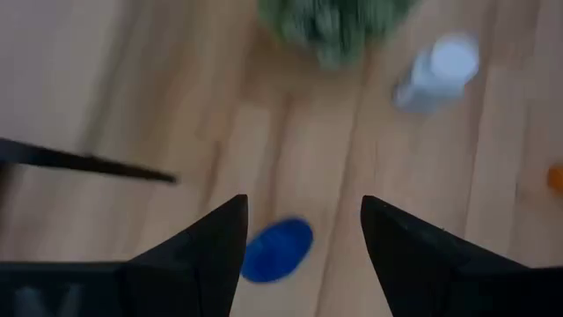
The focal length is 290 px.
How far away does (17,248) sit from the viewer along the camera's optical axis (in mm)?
320

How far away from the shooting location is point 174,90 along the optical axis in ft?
1.10

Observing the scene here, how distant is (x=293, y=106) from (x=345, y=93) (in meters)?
0.06

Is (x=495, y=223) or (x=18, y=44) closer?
(x=495, y=223)

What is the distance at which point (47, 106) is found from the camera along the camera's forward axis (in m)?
0.34

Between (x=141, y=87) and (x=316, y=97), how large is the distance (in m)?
0.21

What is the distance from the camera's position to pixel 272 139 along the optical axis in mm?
322

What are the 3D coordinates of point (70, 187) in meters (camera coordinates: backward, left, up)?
(-0.325, 0.245, -0.031)

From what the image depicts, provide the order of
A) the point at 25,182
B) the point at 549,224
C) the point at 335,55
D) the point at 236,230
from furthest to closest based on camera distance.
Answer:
the point at 25,182
the point at 549,224
the point at 335,55
the point at 236,230

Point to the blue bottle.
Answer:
(277, 249)

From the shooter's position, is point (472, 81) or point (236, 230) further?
point (472, 81)

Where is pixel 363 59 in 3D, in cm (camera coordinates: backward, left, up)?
(-32.9, -9.3, 11.8)

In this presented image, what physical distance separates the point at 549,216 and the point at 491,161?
0.264 ft

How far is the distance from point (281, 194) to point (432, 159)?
17.1 centimetres

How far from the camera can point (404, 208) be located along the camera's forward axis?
0.31m

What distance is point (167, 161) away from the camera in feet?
1.06

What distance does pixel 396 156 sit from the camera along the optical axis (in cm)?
31.4

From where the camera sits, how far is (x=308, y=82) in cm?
32.9
